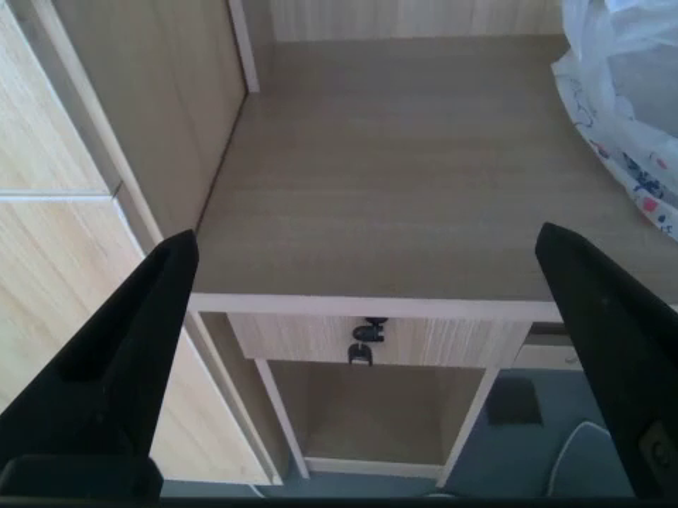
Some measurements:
If I drew a straight line from the surface at (514, 202) to the surface at (222, 477), how long would it be in inches? Round it. Tell me briefly.
The distance is about 29 inches.
Compared with the surface at (189, 436), is the surface at (514, 202) farther from the camera?
No.
Could you check if the surface at (222, 359) is closer to the camera than 10 inches?
No.
From the camera's point of view, is the surface at (221, 297) or the surface at (143, 106) farther away? Tell me briefly.
My answer is the surface at (221, 297).
how far apart the surface at (189, 436) and the surface at (222, 359)
(in inches) Round it. Tell me briefly.
10 inches
Looking at this photo, what's the depth of the surface at (222, 477) in inches? Round it. Tell me briefly.
Its depth is about 34 inches.
At what distance from the camera does the surface at (119, 191) appear in inches? Round it. Tell me briefly.
13 inches from the camera.
